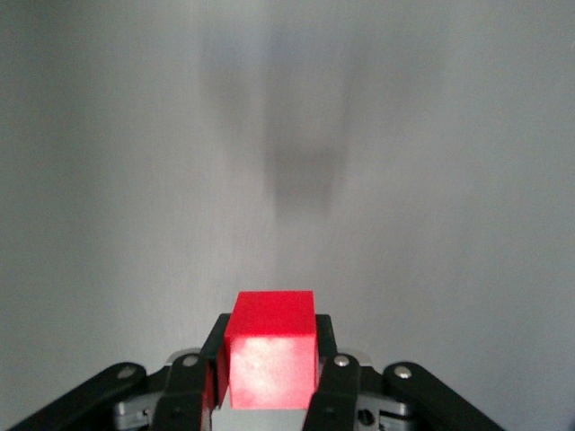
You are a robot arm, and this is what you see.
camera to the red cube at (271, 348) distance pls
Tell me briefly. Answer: That's 13 cm.
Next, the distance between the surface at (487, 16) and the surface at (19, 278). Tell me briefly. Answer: My estimate is 35 cm.
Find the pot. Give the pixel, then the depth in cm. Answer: I don't see a pot.
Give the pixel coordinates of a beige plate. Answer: The camera can't see the beige plate from here.
